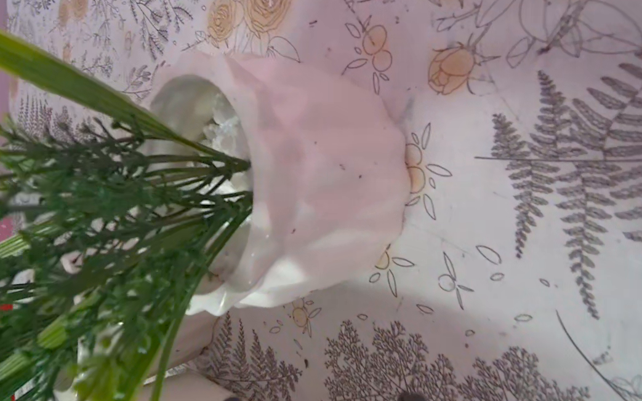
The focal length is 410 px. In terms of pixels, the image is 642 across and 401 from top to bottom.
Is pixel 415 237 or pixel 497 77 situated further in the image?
pixel 415 237

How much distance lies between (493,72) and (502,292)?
7.6cm

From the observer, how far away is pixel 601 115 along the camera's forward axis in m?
0.132

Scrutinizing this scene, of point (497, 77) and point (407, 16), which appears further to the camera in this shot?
point (407, 16)

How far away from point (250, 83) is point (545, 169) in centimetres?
10.4

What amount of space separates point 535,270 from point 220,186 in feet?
0.376

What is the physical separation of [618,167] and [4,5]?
0.729 metres

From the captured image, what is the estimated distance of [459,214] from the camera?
0.164 m

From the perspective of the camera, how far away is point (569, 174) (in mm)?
139

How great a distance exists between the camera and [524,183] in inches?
5.84

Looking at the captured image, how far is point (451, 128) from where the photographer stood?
0.539 ft

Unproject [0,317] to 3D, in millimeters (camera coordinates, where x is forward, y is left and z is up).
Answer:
(102, 78, -26)

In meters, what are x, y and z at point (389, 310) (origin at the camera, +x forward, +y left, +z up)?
(0.188, -0.031, -0.046)

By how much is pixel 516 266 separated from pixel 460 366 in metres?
0.045

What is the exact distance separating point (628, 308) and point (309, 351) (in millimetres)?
142

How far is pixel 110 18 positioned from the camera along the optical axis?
1.137 feet

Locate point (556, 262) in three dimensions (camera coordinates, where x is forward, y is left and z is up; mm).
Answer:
(143, -81, -20)

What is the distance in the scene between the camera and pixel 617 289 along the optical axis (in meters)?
0.133

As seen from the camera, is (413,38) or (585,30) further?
(413,38)

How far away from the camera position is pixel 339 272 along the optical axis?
158 mm

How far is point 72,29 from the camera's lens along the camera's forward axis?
39.6 cm

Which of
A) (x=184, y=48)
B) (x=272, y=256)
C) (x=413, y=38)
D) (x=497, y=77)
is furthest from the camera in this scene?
(x=184, y=48)

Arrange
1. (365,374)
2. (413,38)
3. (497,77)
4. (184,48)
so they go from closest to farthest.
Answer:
(497,77) < (413,38) < (365,374) < (184,48)
